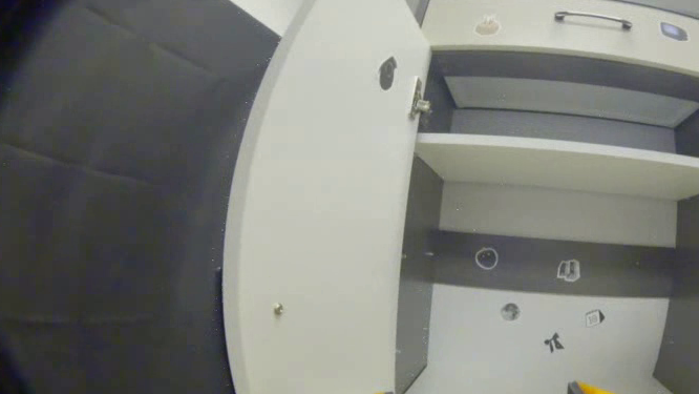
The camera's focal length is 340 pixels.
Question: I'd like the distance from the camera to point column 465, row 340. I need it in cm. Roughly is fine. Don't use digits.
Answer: sixty centimetres

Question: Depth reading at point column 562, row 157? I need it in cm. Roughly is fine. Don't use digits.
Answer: forty centimetres

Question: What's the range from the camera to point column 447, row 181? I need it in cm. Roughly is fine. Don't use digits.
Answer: sixty-eight centimetres

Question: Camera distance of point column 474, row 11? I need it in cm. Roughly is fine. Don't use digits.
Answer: forty-five centimetres

